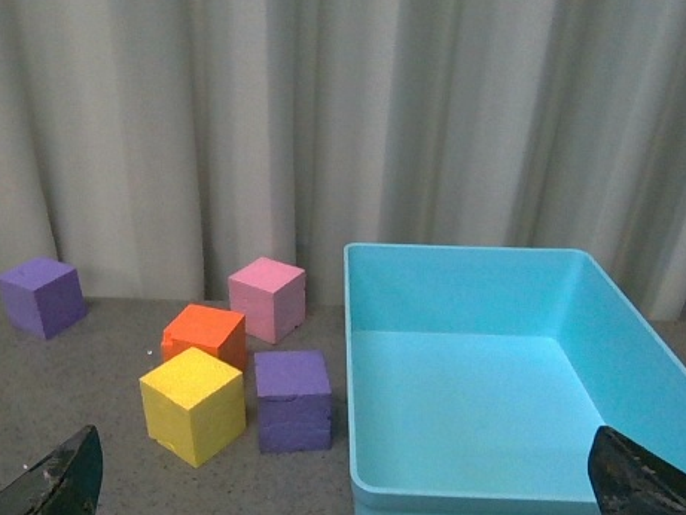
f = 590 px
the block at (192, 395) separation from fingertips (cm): 36.0
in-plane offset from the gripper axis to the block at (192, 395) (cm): left 7.9, down 21.2
